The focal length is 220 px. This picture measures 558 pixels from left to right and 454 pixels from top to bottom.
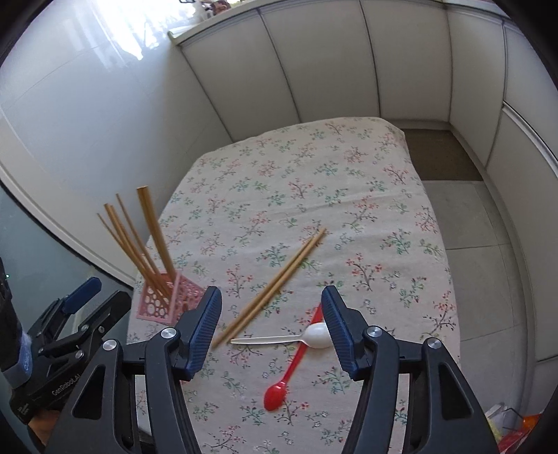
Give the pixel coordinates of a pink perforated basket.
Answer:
(166, 304)

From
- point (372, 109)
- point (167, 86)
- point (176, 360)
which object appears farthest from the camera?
point (372, 109)

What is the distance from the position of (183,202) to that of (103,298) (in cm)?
31.8

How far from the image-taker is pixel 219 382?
262 millimetres

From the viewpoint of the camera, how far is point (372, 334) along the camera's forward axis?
0.073 metres

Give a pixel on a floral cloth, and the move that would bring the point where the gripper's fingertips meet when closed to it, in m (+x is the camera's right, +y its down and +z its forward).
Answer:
(314, 182), offset (0.083, -0.145, 0.288)

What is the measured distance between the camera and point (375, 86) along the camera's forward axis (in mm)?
693

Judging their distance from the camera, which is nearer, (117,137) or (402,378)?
(402,378)

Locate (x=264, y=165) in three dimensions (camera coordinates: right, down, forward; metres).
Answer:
(-0.018, -0.167, 0.492)

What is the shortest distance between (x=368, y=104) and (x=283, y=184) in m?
0.736

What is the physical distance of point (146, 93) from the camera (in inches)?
21.22

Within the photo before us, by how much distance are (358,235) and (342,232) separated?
1.08 inches

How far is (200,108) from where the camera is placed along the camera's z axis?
83.6 centimetres

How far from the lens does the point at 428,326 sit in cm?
20.9

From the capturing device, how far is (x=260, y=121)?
0.981 meters

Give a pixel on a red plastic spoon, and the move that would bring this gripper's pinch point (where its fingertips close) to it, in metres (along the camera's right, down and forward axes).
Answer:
(288, 370), offset (0.020, 0.145, 0.118)

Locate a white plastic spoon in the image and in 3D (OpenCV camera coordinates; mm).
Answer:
(296, 338), at (34, 140, 269)

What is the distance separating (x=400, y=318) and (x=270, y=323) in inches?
7.23

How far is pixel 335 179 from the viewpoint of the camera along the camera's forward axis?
0.401 meters

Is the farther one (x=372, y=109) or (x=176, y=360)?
(x=372, y=109)

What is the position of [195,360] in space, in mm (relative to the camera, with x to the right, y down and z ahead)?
(-30, 49, 70)
